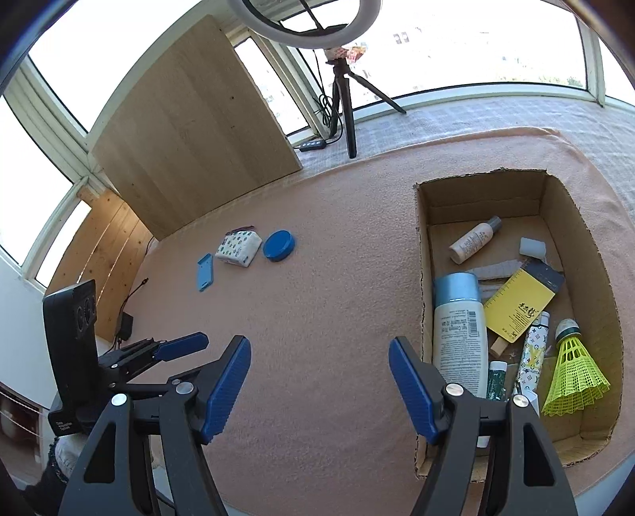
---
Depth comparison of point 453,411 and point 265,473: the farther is point 265,473.
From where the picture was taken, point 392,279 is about 25.6 centimeters away.
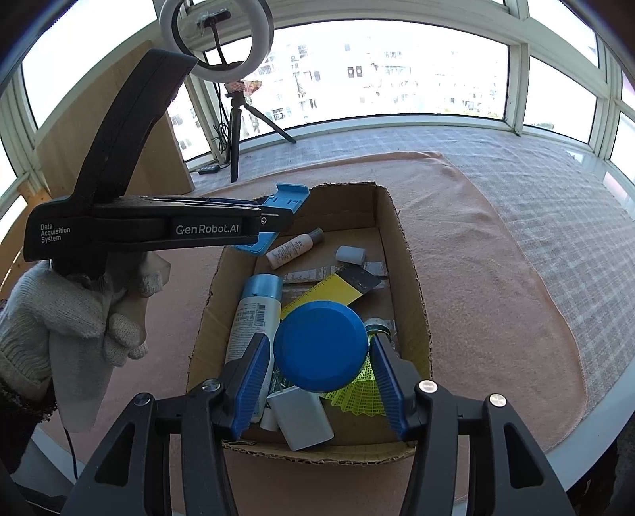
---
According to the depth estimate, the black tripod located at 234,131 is 42.2 centimeters from the camera.
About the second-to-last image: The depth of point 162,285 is 50.8 centimeters.
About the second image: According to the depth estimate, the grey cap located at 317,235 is 28.4 centimeters from the camera.
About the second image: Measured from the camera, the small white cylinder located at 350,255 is 25.7 centimeters away.
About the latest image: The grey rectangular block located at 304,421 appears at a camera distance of 15.2 centimeters.
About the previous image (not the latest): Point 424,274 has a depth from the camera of 18.3 centimeters.
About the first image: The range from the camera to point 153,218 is 61.1 centimeters.
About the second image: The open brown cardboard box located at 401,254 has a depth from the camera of 20.8 centimeters.
